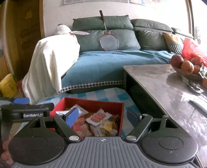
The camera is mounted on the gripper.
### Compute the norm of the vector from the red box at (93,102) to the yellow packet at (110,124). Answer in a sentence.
The distance separating the red box at (93,102) and the yellow packet at (110,124) is roughly 4.7 inches.

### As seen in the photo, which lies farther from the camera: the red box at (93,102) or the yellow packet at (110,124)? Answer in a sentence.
As for the red box at (93,102) and the yellow packet at (110,124), the farther away is the red box.

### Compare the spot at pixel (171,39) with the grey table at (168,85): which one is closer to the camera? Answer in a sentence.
When the spot at pixel (171,39) and the grey table at (168,85) are compared by distance to the camera, the closer is the grey table at (168,85).

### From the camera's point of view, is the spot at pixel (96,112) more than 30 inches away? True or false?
False

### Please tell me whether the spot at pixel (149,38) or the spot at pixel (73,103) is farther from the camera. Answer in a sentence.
Between the spot at pixel (149,38) and the spot at pixel (73,103), the object deeper in the scene is the spot at pixel (149,38).

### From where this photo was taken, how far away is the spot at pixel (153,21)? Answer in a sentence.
In this image, the depth of the spot at pixel (153,21) is roughly 41.7 inches.

